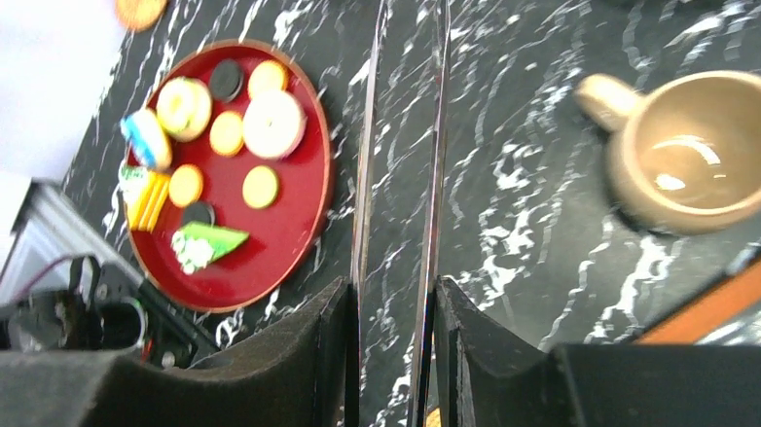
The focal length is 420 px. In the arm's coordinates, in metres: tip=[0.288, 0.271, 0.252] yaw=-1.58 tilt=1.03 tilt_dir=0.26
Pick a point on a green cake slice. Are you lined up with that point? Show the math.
Green cake slice: pixel (204, 241)
Going straight down, the gripper lands at: (511, 281)
Error right in the image: about -0.311 m
Error up in the image: about 0.043 m
Image right, in the arm's axes = (cos(yaw), sin(yaw)) = (cos(-1.58), sin(-1.58)) = (-0.009, -1.000)
Image up, in the arm's axes = (-sin(yaw), cos(yaw)) = (1.000, -0.009)
Move = error right * image right + error up * image up = -0.311 * (-0.009, -1.000) + 0.043 * (1.000, -0.009) = (0.046, 0.311) m
Goal = tip + move = (0.288, 0.271) + (0.046, 0.311) = (0.334, 0.582) m
Distance to move = sqrt(0.046^2 + 0.311^2) = 0.314 m
Lined up (within 0.02 m)? 0.314 >= 0.02, so no
